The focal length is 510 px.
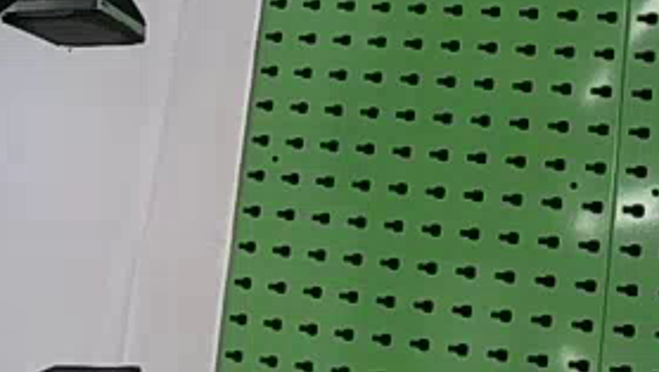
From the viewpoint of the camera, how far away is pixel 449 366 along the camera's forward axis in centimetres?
63.8

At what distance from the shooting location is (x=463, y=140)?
66.8cm

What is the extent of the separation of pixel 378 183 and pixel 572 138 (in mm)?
259

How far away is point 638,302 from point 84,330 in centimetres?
61.0

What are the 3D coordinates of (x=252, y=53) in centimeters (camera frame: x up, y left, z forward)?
(18.8, 10.7, 74.8)

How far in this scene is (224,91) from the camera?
2.226 feet

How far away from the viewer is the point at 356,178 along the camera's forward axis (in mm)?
698

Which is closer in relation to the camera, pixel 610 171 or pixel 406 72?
pixel 610 171

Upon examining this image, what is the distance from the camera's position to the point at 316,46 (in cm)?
73.2

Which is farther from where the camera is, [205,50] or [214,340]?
[214,340]

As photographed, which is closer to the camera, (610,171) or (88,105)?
(88,105)

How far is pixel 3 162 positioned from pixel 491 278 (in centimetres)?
52.5

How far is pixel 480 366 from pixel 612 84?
0.401m

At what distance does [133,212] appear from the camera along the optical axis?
1.685 ft

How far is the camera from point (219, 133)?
67.3 centimetres

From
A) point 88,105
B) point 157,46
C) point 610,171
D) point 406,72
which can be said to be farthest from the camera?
point 406,72

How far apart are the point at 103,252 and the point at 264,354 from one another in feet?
0.991

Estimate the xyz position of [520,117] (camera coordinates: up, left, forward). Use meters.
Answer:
(0.090, -0.251, 0.653)

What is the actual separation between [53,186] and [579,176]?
0.572 metres

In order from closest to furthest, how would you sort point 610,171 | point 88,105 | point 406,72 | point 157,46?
point 88,105
point 157,46
point 610,171
point 406,72

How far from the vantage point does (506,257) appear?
63.7 cm

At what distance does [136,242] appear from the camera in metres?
0.520

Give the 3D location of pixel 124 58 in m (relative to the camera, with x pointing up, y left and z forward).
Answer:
(0.114, 0.182, 0.481)
